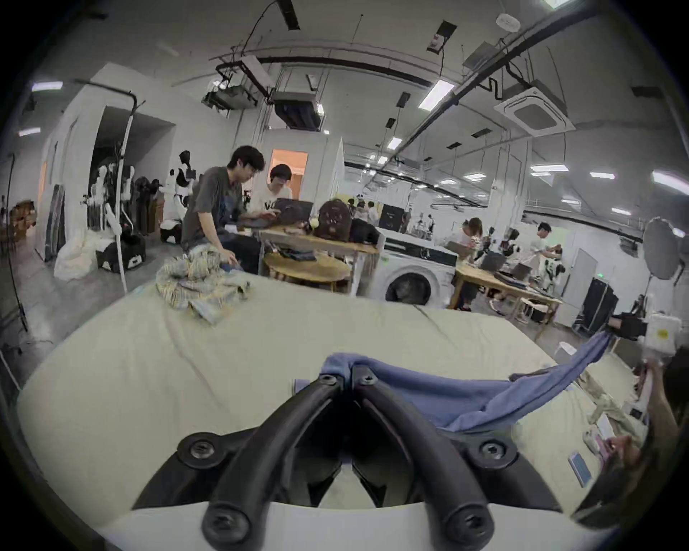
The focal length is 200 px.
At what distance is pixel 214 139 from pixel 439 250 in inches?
228.35

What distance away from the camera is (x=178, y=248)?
255.1 cm

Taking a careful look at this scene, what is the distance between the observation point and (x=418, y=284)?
4.677 feet

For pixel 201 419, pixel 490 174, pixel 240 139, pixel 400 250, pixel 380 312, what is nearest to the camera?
pixel 201 419

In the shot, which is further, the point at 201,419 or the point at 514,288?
the point at 514,288

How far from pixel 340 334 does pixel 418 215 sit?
818.6 cm

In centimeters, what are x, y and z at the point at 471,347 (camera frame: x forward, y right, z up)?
(70.1, 51.9, -29.3)

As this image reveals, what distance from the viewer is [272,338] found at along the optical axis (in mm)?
547

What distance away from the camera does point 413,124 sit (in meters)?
6.401

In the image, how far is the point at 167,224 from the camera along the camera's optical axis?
7.834 ft

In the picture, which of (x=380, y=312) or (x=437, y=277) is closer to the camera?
(x=380, y=312)

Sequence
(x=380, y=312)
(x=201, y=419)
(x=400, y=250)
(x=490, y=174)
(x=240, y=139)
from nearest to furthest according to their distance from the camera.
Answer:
1. (x=201, y=419)
2. (x=380, y=312)
3. (x=400, y=250)
4. (x=240, y=139)
5. (x=490, y=174)

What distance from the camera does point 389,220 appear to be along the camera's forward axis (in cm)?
770.3

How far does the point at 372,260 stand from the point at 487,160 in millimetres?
7663

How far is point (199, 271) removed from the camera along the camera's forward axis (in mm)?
618

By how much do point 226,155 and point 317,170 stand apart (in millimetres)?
2735

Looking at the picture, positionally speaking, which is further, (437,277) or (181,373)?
(437,277)

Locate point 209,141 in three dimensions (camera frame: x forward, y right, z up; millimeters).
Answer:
(3639, -3397, 3384)

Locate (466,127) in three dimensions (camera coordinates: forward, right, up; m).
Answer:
(5.389, 4.515, 5.514)

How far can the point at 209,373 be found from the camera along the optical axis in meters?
0.359

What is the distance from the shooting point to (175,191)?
7.649 feet

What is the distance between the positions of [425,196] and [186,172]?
8.230 meters

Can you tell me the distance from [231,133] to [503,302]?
803.2 cm
